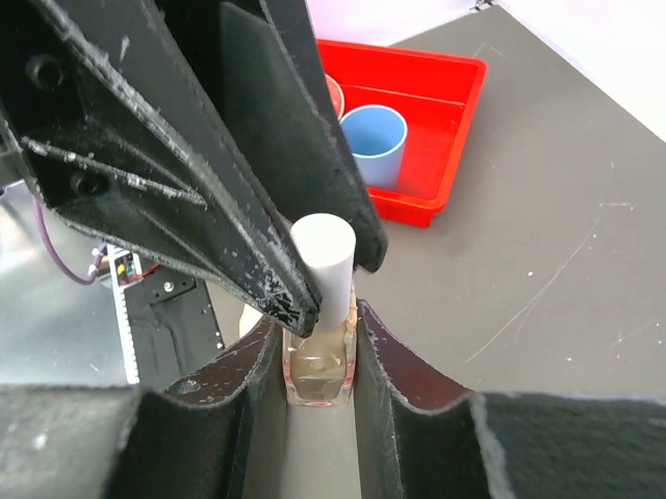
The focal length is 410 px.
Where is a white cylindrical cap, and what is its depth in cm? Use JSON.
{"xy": [325, 259], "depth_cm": 8.8}
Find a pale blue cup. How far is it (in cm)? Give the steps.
Location: (374, 140)
Opposite edges: (366, 106), (396, 184)
Size in pixels = √((396 - 366)² + (184 - 106)²) = 84 px
Real size ≈ 10.9 cm
Distance = focal length · real size / size in pixels = 410 · 10.9 / 84 = 53.2 cm
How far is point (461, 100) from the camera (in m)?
0.676
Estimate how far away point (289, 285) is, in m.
0.088
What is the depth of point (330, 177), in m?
0.103
